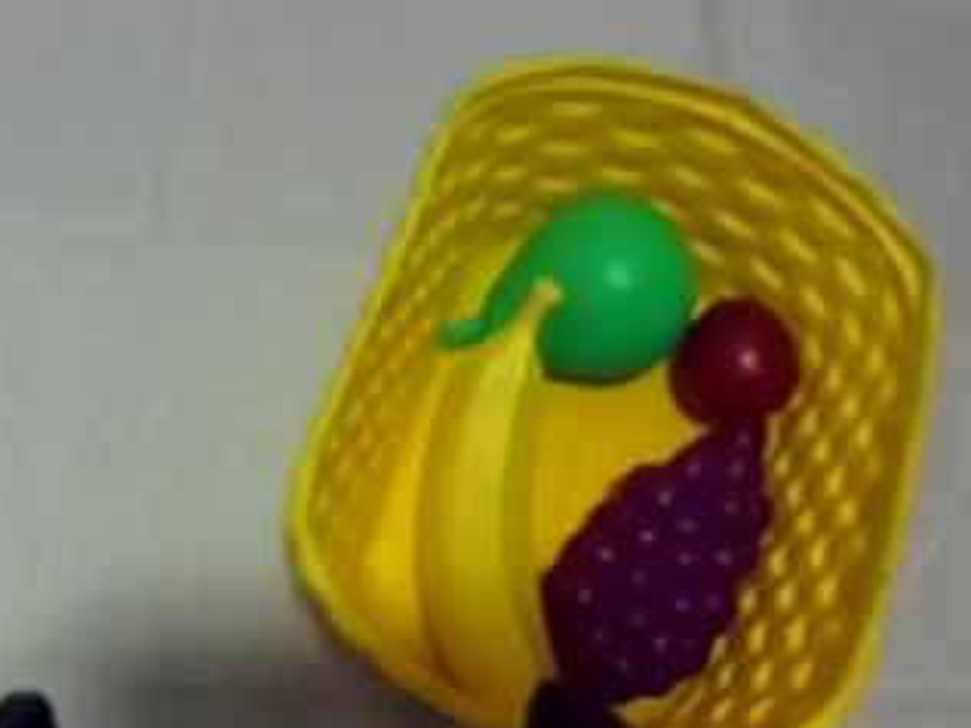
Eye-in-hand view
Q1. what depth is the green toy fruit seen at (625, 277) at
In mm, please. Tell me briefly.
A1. Estimated at 394 mm.

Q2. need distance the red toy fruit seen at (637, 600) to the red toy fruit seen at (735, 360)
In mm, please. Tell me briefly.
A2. ~97 mm

